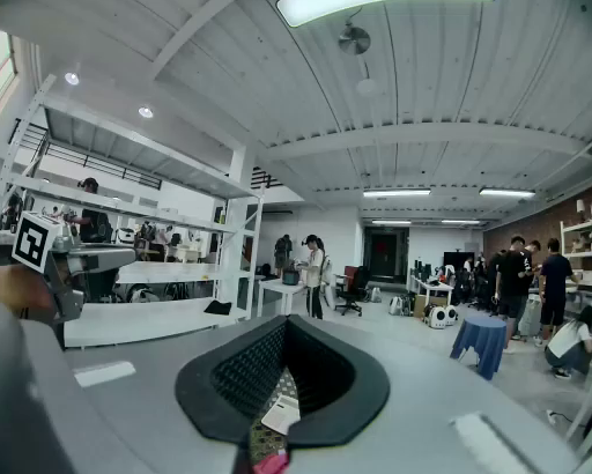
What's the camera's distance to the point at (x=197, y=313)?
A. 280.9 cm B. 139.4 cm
B
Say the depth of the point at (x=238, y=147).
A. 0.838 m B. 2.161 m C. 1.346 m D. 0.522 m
B
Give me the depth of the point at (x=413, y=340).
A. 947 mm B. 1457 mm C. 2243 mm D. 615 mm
C
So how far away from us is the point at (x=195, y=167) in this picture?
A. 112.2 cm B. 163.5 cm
A
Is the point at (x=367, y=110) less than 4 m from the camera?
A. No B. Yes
B
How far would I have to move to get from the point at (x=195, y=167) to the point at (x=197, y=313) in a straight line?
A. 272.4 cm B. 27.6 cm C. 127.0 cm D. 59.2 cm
C
